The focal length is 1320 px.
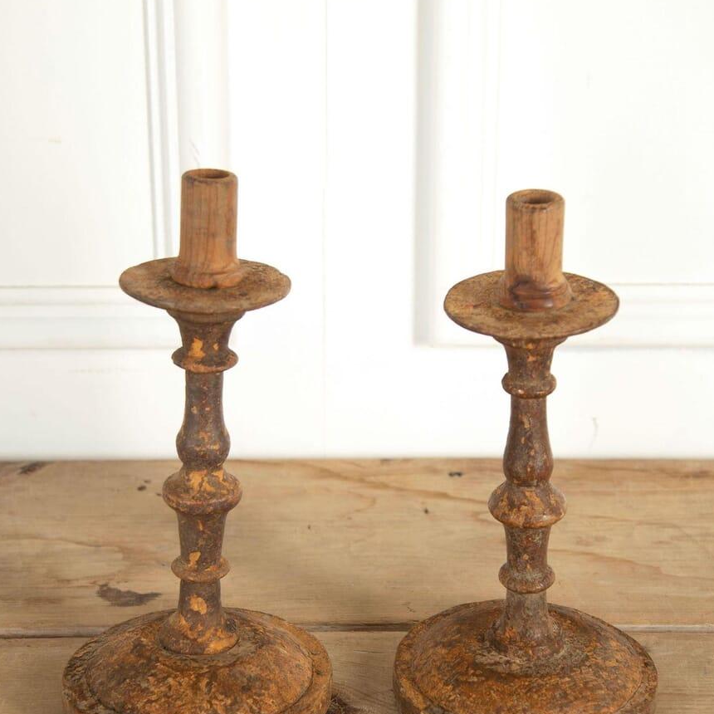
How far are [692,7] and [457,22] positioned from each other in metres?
0.20

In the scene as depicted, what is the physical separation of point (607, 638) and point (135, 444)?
542 millimetres

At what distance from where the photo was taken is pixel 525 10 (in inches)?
44.4

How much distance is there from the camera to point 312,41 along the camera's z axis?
44.5 inches

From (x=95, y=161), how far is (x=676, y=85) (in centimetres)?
51

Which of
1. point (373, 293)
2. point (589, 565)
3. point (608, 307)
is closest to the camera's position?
point (608, 307)

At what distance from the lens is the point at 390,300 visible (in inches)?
47.3

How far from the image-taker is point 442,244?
1.18 meters

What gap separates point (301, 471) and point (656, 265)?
0.37m

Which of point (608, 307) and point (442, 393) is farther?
point (442, 393)

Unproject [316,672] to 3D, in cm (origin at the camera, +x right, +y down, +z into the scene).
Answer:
(-3, 20, 83)

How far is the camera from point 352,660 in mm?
885

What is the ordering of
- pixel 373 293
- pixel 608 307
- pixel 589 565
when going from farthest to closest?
pixel 373 293 → pixel 589 565 → pixel 608 307

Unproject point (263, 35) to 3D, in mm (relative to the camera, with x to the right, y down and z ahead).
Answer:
(-80, -274, 1128)

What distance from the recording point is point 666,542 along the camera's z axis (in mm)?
1060

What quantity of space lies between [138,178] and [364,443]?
0.32 m

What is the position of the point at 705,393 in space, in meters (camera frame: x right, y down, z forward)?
(0.32, 0.03, 1.23)

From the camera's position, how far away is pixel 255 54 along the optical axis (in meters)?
1.13

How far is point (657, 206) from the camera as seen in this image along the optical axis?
3.90 feet

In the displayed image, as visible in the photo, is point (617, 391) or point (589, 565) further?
point (617, 391)

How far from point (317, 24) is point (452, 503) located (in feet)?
1.39

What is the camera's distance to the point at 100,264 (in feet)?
3.88

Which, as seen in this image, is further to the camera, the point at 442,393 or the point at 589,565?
the point at 442,393
